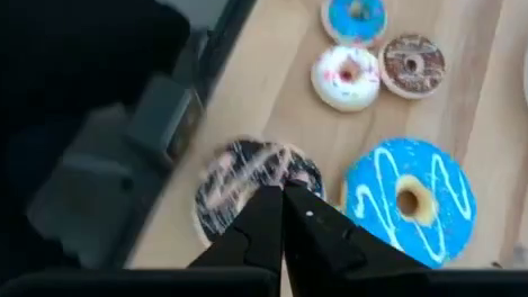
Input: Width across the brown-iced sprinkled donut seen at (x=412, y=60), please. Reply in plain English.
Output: Best guess: 0.04 meters.
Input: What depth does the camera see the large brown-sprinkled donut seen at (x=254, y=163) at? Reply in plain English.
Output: About 0.21 meters.
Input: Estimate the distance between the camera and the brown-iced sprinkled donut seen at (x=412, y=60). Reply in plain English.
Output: 0.25 meters from the camera.
